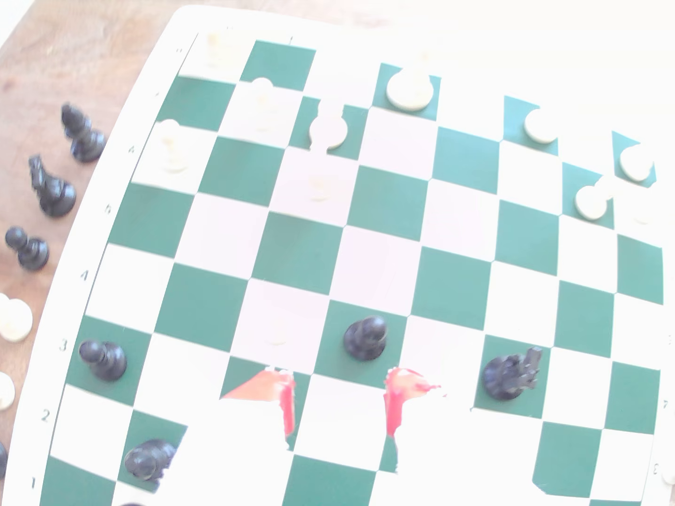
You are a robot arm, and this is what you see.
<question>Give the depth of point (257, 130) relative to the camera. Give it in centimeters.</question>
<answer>~27.8 centimeters</answer>
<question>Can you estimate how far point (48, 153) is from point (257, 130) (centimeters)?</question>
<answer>~11.4 centimeters</answer>
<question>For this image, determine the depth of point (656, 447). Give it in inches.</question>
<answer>~9.7 inches</answer>
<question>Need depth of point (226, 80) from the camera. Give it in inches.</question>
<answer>~11.2 inches</answer>
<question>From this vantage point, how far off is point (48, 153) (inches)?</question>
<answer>~10.5 inches</answer>
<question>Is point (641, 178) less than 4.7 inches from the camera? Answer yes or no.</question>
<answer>no</answer>
